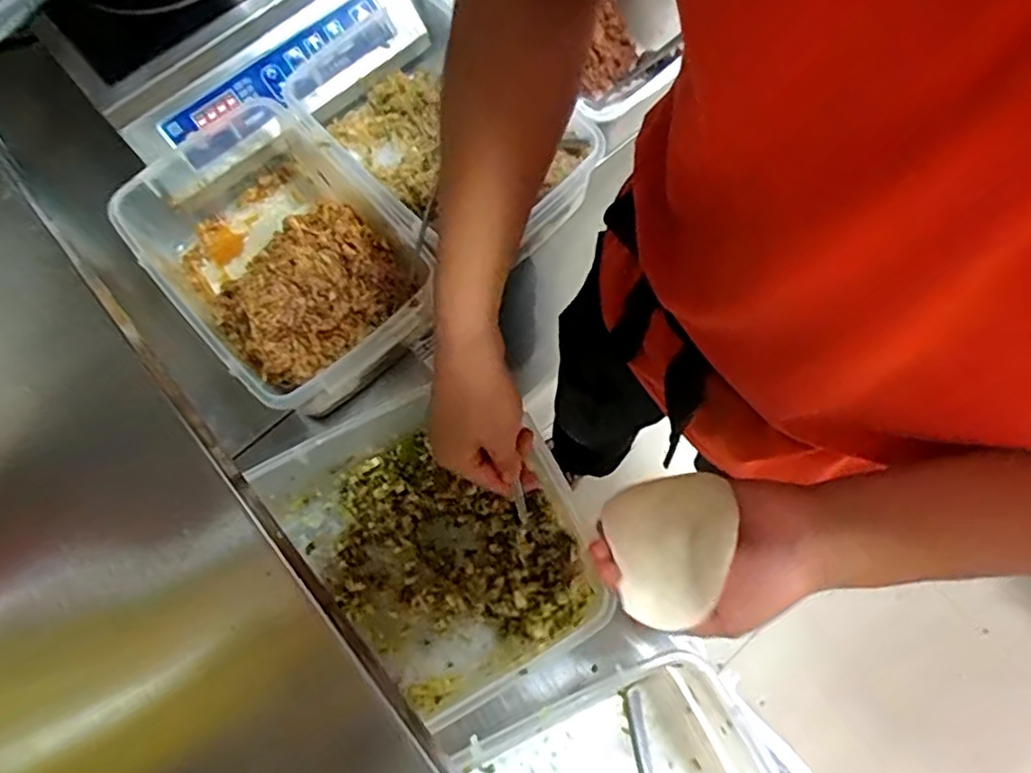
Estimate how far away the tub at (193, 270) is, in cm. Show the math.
Endpoints: (189, 139), (385, 369)
Actual size ≈ 30.5 cm
Size in the image = √((385 - 189)² + (369 - 139)²) = 302 px
Focal length ≈ 660 px
Distance = focal length · actual size / size in the image = 660 · 30.5 / 302 = 66.7 cm
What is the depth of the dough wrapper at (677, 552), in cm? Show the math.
Endpoints: (669, 475), (669, 632)
Actual size ≈ 10.0 cm
Size in the image = 632 - 475 = 157 px
Distance = focal length · actual size / size in the image = 660 · 10.0 / 157 = 42.0 cm
